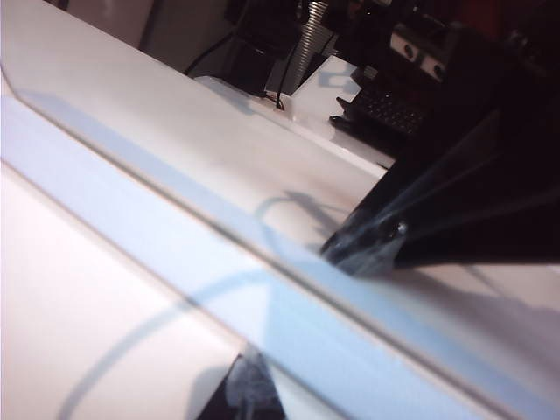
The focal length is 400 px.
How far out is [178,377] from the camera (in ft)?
0.329

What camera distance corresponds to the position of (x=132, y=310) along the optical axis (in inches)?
4.22

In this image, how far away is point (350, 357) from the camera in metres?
0.094

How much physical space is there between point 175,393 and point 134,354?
0.015 metres

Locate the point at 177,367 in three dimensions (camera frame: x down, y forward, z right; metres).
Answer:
(0.040, 0.101, -0.027)

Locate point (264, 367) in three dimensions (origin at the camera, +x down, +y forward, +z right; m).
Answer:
(0.036, 0.091, -0.005)

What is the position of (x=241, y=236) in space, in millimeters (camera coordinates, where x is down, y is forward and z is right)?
(8, 109, -12)

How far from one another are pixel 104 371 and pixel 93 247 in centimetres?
3.4

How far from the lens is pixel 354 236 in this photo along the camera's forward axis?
105mm

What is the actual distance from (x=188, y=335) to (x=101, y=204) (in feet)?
0.147

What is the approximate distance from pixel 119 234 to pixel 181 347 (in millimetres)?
36

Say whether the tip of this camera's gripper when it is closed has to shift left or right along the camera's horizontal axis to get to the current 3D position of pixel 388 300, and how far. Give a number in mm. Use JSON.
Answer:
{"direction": "right", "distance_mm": 36}

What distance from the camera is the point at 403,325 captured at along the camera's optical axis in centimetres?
10.2

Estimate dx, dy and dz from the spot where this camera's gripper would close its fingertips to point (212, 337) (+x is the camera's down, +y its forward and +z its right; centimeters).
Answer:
(-0.4, 0.6, -1.0)

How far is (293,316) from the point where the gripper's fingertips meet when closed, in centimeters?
1.5

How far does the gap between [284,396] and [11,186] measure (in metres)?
0.102

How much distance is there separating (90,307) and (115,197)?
1.21 inches

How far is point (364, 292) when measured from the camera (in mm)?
106

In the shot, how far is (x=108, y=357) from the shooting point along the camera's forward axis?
0.342ft

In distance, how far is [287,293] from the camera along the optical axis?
0.100m

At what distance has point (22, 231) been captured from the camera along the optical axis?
11.7 cm
